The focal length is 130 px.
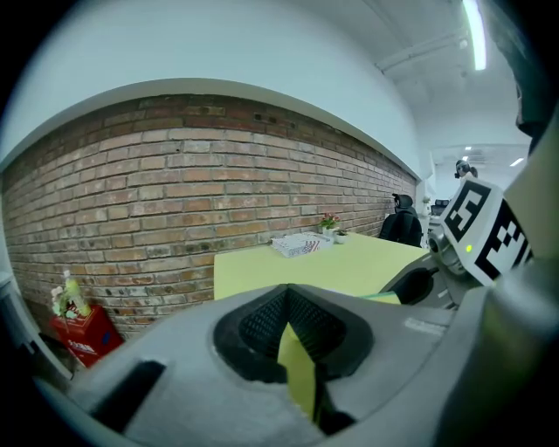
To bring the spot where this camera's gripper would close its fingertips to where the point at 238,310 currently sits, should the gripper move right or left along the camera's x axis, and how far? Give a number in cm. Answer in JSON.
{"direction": "left", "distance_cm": 3.3}

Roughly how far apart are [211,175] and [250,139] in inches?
9.21

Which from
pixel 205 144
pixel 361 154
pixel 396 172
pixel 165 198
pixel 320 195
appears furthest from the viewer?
pixel 396 172

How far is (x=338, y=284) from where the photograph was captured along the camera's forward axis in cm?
31.3

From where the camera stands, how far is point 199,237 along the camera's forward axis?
480 mm

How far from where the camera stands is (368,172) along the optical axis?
0.971 meters

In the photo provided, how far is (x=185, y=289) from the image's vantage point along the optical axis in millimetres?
463

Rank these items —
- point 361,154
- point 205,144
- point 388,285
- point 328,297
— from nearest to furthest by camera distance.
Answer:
point 328,297, point 388,285, point 205,144, point 361,154

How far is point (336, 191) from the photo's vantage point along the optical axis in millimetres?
804

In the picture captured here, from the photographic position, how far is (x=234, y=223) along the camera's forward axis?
54.2 centimetres

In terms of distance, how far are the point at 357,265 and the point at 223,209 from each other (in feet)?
1.793

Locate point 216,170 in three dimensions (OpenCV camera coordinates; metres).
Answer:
(-0.270, -0.207, 0.482)

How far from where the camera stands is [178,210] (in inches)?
17.01

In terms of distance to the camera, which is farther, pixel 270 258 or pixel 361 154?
pixel 361 154

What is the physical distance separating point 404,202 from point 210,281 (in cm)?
170.2

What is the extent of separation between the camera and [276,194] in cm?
61.6

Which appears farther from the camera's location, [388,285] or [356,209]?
[356,209]

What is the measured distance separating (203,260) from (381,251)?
0.762 metres

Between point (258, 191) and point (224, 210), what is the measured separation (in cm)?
17.1

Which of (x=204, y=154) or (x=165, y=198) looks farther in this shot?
(x=204, y=154)

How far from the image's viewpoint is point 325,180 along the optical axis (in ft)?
2.456

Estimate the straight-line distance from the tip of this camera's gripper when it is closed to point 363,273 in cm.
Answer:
35.1

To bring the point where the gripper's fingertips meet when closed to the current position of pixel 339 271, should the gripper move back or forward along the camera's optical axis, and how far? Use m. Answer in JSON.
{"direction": "forward", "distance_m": 0.263}

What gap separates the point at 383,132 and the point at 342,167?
602mm

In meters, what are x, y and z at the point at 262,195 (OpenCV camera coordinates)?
(-0.092, -0.116, 0.586)

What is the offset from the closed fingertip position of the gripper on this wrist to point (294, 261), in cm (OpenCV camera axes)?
(3.5, 8.9, 34.6)

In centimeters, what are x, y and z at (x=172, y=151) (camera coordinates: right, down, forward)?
(-43.0, -27.4, 38.8)
